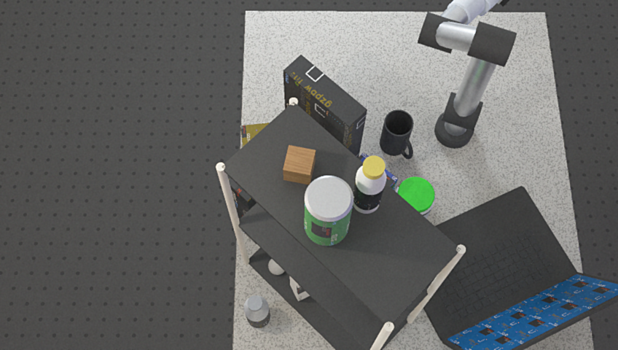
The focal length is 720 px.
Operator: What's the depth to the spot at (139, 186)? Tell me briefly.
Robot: It's roughly 2.68 m from the lens.
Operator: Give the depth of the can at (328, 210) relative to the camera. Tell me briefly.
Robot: 0.97 m or so.
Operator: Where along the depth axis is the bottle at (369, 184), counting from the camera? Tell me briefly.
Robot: It's roughly 1.00 m from the lens.
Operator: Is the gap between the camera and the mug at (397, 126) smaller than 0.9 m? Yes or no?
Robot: no
